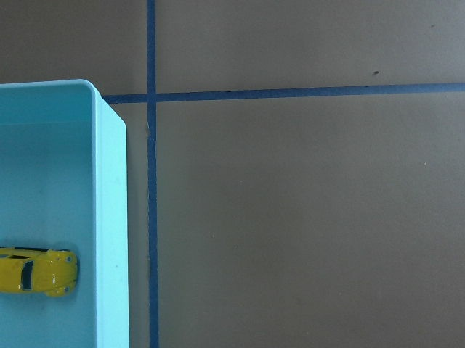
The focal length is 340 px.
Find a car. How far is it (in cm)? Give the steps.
Pixel: (30, 270)
Edge pixels: (36, 292), (39, 249)
Apparent size = √((39 − 36)² + (292 − 249)²) = 43 px
Real size ≈ 4.6 cm
Depth = focal length × real size / apparent size = 340 × 4.6 / 43 = 36.4 cm
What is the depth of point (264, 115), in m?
0.384
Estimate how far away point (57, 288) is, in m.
0.353
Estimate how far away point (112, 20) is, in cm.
39.7
